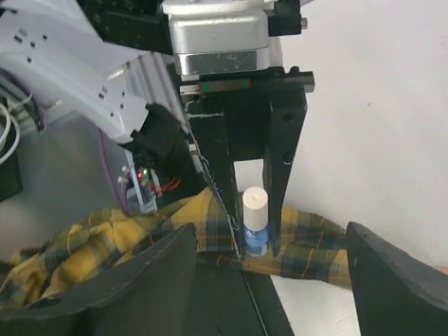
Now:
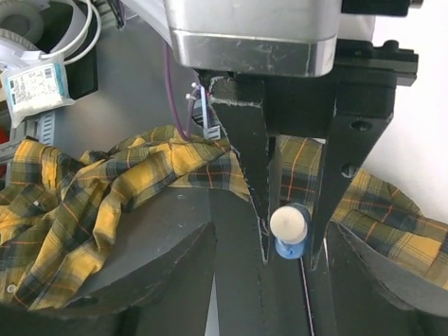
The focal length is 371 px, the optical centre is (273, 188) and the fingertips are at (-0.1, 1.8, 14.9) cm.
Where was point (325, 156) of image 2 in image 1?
[269, 155]
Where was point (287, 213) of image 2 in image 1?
[253, 192]
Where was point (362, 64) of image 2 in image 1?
[280, 82]
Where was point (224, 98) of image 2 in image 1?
[198, 113]
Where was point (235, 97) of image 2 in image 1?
[204, 112]
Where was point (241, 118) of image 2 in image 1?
[210, 128]
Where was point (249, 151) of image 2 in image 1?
[215, 158]
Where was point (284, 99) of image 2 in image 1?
[233, 118]
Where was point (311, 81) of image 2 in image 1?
[251, 96]
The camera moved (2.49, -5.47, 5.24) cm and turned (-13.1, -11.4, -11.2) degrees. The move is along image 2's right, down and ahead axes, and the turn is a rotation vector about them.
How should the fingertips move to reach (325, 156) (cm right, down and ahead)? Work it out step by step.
Same point in image 1: (269, 155)
Lens distortion: small
Without the rotation = (269, 155) rotated by (13.1, 11.4, 11.2) degrees = (361, 72)
Shift in y = 72 − 156 = -84 px
Pixels from centre = 72 − 188 = -116 px
Depth = (focal length × move down − pixels from centre × move ahead) ÷ shift = (371 × (-5.47) − (-116) × 5.24) ÷ (-84) = (-2029.37 − (-607.84)) ÷ (-84) = -1421.53 ÷ (-84) = 16.9 cm
Right of the camera = (x − centre x) × depth ÷ focal length = (325 − 273) × 16.9 ÷ 371 = 2.4 cm
Down from the camera = (y − centre y) × depth ÷ focal length = (156 − 188) × 16.9 ÷ 371 = -1.5 cm
From the fingertips = (right, down, depth) − fingertips = (2.4, -1.5, 16.9) − (-0.1, 1.8, 14.9) = (2.5, -3.3, 2.0) cm
Between the fingers? no
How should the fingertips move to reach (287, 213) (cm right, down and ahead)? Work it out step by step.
Same point in image 1: (253, 192)
Lens distortion: small
Without the rotation = (253, 192) rotated by (13.1, 11.4, 11.2) degrees = (336, 109)
Shift in y = 109 − 213 = -104 px
Pixels from centre = 109 − 188 = -79 px
Depth = (focal length × move down − pixels from centre × move ahead) ÷ shift = (371 × (-5.47) − (-79) × 5.24) ÷ (-104) = (-2029.37 − (-413.96)) ÷ (-104) = -1615.41 ÷ (-104) = 15.5 cm
Right of the camera = (x − centre x) × depth ÷ focal length = (287 − 273) × 15.5 ÷ 371 = 0.6 cm
Down from the camera = (y − centre y) × depth ÷ focal length = (213 − 188) × 15.5 ÷ 371 = 1.0 cm
From the fingertips = (right, down, depth) − fingertips = (0.6, 1.0, 15.5) − (-0.1, 1.8, 14.9) = (0.7, -0.8, 0.6) cm
Between the fingers? maybe
